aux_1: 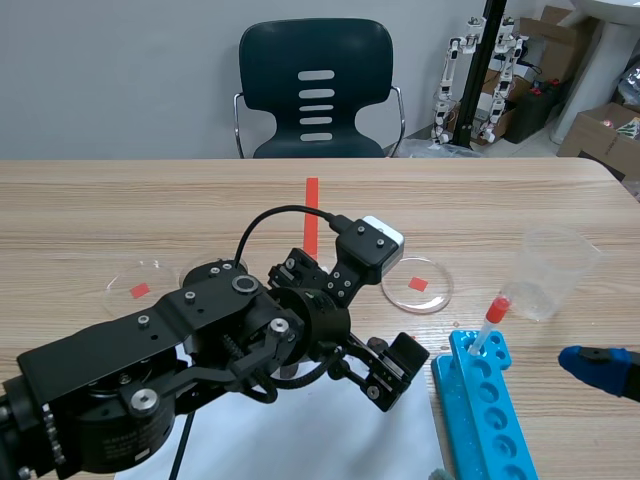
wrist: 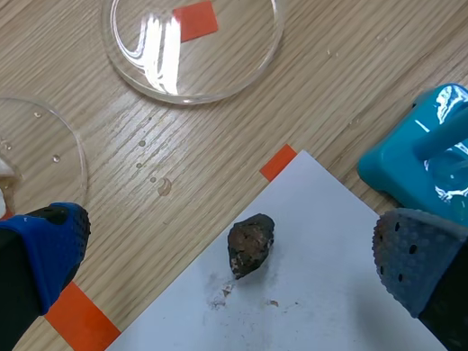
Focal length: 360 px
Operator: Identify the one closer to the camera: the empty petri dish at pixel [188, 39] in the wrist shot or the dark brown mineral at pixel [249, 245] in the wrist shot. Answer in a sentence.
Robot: The nearer one is the dark brown mineral.
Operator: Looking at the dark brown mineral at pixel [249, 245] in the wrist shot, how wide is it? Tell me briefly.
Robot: Around 17 mm, I'd say.
